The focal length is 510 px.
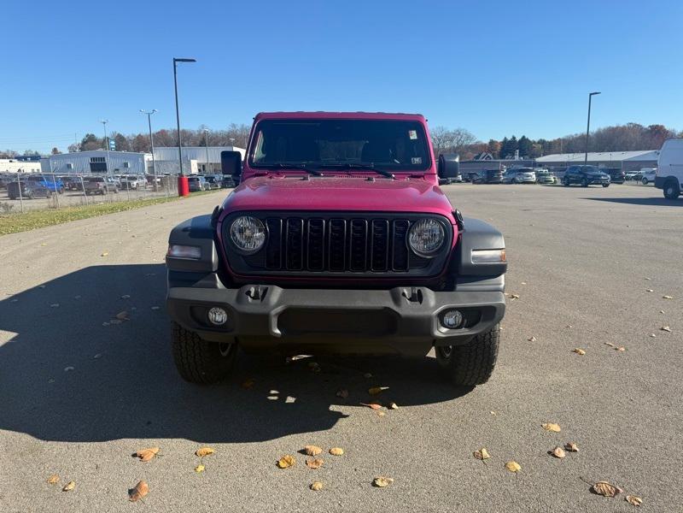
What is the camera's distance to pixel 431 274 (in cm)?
317

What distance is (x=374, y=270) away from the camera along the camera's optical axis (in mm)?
3154

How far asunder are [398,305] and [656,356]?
2.92m

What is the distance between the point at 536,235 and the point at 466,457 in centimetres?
1006

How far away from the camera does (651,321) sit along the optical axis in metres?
5.38

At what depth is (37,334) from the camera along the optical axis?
489cm

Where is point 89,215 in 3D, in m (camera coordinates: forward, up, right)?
(17.39, 1.37, -8.53)

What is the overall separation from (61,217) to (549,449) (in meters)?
17.2

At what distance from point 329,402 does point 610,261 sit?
23.0 feet

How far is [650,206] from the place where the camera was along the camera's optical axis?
20469mm

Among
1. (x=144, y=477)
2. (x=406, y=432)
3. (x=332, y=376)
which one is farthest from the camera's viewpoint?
(x=332, y=376)

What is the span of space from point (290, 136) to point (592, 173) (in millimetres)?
41057

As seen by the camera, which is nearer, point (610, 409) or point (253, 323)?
point (253, 323)

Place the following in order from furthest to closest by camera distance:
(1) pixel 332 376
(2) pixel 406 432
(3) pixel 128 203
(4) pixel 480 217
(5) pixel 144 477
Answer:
(3) pixel 128 203 > (4) pixel 480 217 > (1) pixel 332 376 > (2) pixel 406 432 > (5) pixel 144 477

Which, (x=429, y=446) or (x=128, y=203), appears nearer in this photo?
(x=429, y=446)

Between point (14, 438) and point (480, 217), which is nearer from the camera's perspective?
point (14, 438)

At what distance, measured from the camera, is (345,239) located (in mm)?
3111

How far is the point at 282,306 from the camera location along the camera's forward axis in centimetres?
284

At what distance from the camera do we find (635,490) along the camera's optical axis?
2592 mm

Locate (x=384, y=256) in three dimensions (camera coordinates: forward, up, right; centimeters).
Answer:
(314, 0, 26)

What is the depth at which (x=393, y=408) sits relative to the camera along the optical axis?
3492 millimetres

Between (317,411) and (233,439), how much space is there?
60 cm

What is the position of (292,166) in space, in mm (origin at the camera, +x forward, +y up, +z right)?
(4465, 782, -426)
